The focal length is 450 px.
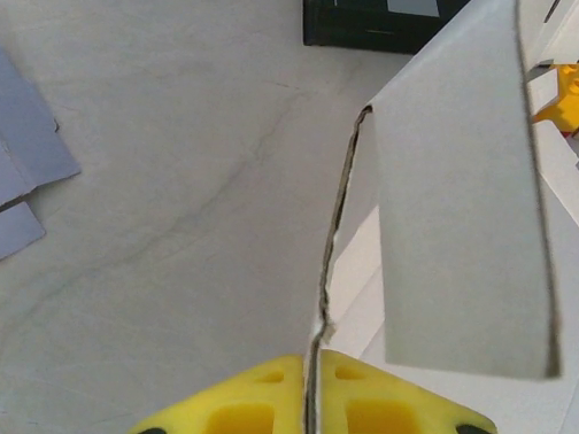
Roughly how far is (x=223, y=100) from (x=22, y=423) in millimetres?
231

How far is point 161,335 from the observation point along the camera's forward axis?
259mm

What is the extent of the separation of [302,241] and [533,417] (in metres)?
0.170

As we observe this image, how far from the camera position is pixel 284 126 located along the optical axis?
0.327 meters

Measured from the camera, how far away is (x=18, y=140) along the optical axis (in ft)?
0.949

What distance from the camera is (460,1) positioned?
346mm

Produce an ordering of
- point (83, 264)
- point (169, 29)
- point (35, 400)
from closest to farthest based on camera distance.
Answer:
point (35, 400) < point (83, 264) < point (169, 29)

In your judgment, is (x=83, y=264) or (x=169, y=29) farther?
(x=169, y=29)

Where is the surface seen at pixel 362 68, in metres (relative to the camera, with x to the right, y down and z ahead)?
(0.059, -0.119, 0.358)

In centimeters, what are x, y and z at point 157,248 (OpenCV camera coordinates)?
(-8.0, 1.9, 28.0)

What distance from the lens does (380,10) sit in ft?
1.084

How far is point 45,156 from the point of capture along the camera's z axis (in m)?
0.291

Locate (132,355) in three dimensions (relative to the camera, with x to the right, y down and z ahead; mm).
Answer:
(-87, 77, 253)

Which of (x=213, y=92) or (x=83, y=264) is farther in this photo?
(x=213, y=92)

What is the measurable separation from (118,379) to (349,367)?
20.4cm

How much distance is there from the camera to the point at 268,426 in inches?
2.84

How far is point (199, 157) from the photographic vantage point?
309 millimetres

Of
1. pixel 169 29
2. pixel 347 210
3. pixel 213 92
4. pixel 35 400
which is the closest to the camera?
pixel 35 400

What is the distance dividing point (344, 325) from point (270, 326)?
43 millimetres

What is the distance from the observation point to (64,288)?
0.264 m

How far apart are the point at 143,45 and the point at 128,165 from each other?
107 millimetres

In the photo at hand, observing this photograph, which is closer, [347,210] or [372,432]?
[372,432]

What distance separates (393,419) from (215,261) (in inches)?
8.56
